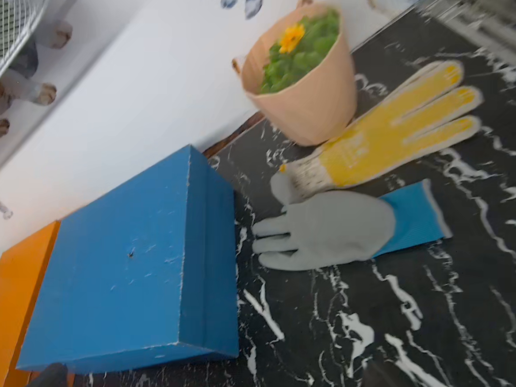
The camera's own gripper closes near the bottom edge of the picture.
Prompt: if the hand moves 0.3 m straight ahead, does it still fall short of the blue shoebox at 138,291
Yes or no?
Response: No.

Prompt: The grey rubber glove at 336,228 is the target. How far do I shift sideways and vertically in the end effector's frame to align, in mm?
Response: right by 132; down by 83

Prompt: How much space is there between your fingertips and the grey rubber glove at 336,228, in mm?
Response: 277

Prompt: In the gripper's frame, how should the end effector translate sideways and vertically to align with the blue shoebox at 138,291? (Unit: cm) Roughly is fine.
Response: left by 10; down by 15

